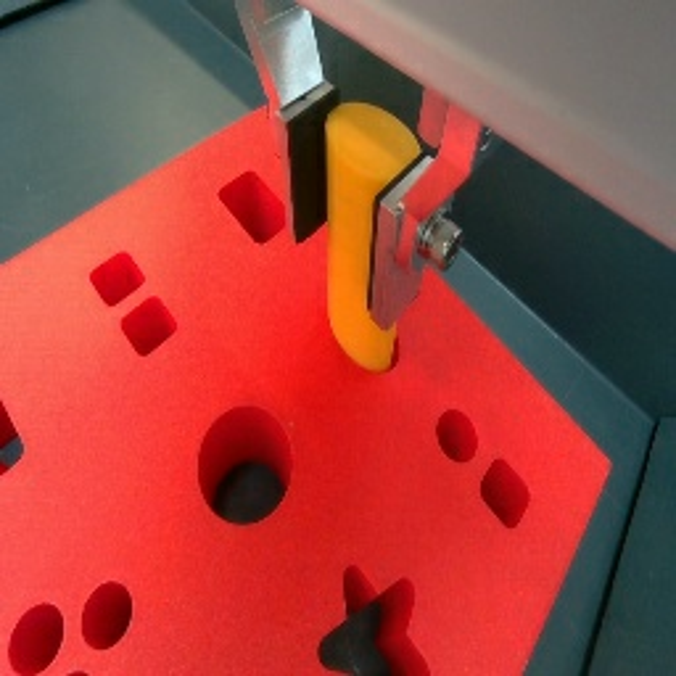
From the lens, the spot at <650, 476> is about 23 cm away.
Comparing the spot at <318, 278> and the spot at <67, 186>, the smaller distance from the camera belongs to the spot at <318, 278>.
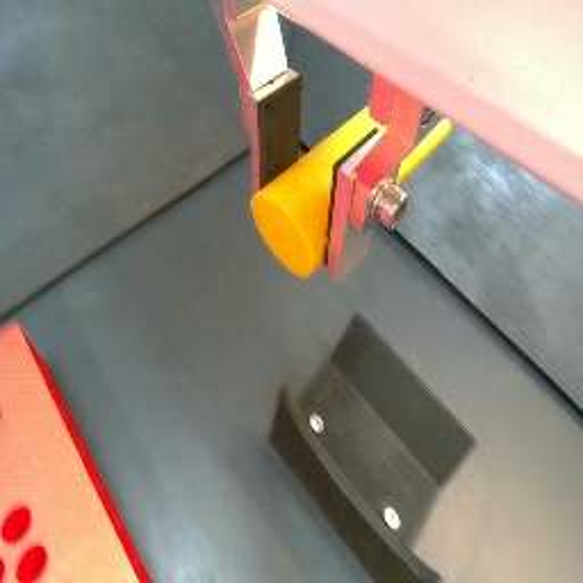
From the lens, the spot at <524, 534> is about 28 cm away.
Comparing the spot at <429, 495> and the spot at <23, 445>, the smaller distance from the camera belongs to the spot at <23, 445>.
